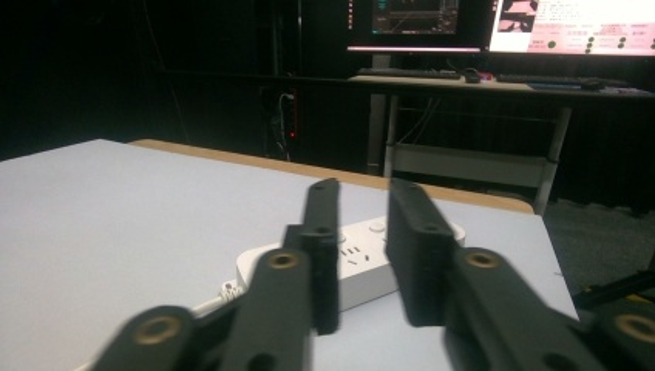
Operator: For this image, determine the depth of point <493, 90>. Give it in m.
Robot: 1.08
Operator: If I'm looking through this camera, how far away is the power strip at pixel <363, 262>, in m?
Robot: 0.27
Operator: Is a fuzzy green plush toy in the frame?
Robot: No.
